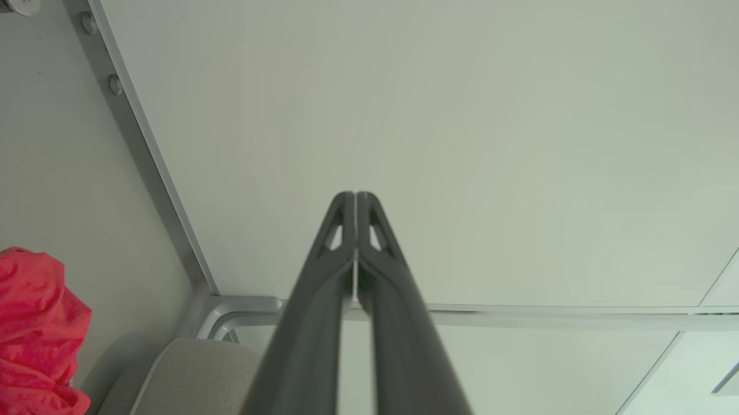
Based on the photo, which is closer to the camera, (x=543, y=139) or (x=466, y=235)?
(x=543, y=139)

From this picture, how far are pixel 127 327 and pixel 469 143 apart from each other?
28.82 inches

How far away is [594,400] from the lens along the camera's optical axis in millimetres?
1158

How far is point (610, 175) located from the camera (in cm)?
62.0

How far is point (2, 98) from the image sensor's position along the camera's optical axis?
0.431 meters

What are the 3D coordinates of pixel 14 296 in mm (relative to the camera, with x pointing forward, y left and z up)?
(312, 327, -84)

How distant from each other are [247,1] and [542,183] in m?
0.556

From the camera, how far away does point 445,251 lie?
78.6cm

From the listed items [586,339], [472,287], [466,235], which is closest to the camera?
[466,235]

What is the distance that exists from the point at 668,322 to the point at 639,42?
24.36 inches

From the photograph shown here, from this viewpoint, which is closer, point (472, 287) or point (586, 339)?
point (472, 287)

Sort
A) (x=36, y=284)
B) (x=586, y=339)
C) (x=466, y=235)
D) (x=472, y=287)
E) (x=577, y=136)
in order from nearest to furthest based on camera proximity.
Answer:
(x=36, y=284), (x=577, y=136), (x=466, y=235), (x=472, y=287), (x=586, y=339)

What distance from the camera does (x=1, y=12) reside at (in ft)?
1.280

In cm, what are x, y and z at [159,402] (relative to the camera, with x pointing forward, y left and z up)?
(56.5, 32.8, -30.7)

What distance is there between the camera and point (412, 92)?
0.568 metres

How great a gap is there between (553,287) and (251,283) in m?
0.685

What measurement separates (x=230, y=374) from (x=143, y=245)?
33.6 centimetres

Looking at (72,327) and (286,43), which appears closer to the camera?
(72,327)

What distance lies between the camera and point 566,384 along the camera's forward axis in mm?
1103

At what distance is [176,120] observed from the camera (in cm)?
61.8

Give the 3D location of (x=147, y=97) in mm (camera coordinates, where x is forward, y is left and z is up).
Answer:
(590, 379, 190)

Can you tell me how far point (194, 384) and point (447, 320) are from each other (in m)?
0.572

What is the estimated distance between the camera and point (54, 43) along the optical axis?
0.502 meters
